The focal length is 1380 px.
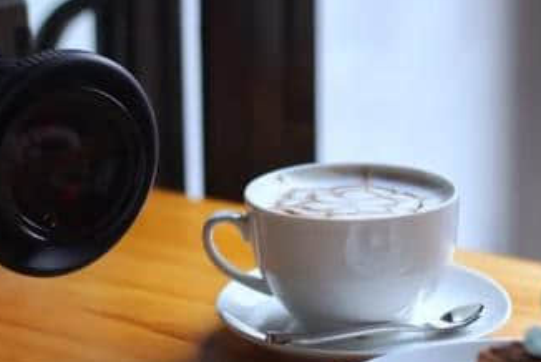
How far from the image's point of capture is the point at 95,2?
1.12 meters

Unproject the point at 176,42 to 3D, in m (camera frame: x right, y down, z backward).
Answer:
(-0.08, -0.11, -1.13)

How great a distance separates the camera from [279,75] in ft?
3.59

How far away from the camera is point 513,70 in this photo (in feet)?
8.04

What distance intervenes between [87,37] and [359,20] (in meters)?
0.58

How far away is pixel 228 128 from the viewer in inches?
43.6

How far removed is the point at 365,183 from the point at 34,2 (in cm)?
80

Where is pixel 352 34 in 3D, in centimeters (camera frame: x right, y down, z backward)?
(12, -21, -200)

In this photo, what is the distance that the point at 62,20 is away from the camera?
1.12m

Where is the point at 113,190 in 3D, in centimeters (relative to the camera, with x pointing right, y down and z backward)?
(-8, 0, -73)

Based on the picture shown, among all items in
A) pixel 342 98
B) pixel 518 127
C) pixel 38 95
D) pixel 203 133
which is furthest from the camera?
pixel 518 127

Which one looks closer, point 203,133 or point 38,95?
point 38,95

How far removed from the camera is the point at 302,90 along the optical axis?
1.11 metres

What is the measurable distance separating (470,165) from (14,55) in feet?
5.15

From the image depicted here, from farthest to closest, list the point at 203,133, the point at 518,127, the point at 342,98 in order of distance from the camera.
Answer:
the point at 518,127
the point at 342,98
the point at 203,133

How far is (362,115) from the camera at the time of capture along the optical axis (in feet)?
6.72

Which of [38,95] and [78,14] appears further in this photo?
[78,14]

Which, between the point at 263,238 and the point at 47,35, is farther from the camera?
the point at 47,35

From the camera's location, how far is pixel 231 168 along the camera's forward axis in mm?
1117

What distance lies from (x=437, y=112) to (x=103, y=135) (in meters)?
1.55

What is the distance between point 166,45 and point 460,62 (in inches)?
48.0

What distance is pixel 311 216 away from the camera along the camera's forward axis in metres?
0.68

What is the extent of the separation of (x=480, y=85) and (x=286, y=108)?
1.29 m
